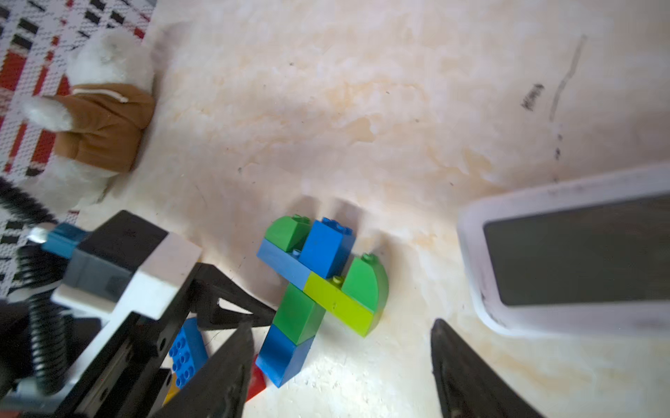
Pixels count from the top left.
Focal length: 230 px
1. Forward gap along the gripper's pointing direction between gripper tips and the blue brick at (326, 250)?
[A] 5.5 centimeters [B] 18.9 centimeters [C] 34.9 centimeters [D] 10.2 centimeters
D
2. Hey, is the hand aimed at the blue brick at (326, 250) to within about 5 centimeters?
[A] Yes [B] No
A
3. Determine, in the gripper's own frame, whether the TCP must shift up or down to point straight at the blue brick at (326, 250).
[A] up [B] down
B
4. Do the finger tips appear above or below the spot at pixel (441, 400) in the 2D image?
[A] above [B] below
A
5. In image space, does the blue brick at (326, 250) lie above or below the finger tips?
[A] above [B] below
A
